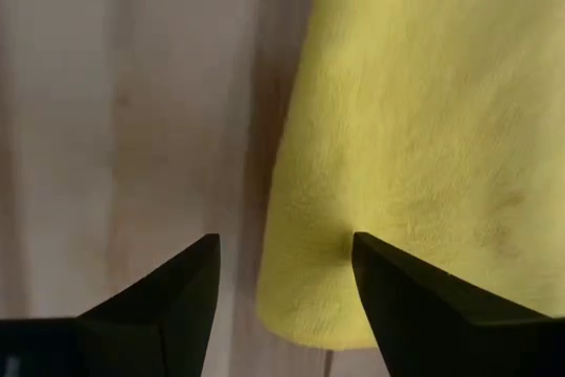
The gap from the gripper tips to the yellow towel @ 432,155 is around 60 mm.
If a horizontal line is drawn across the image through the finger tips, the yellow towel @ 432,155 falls above it.
